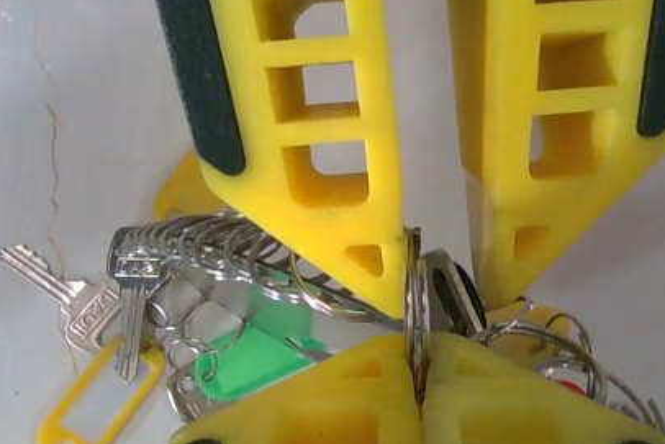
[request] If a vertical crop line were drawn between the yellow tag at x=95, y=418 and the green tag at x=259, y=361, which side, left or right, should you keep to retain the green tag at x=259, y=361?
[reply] right
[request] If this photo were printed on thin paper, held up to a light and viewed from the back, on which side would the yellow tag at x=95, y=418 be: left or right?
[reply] right
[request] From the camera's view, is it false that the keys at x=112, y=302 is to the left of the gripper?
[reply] no
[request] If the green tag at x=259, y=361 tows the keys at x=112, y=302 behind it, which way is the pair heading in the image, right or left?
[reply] right
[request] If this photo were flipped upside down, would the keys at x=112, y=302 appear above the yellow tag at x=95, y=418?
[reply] no
